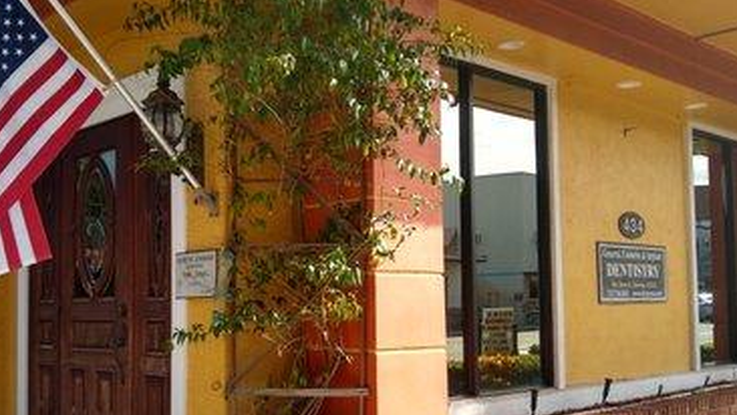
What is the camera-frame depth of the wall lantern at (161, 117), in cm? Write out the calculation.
Opposite edges: (149, 93), (183, 141)
True size across the view ≈ 30.6 cm
Size in the image = sqrt((183 - 149)^2 + (141 - 93)^2) = 59 px
Focal length ≈ 890 px
Distance = focal length * true size / size in the image = 890 * 30.6 / 59 = 461.6 cm
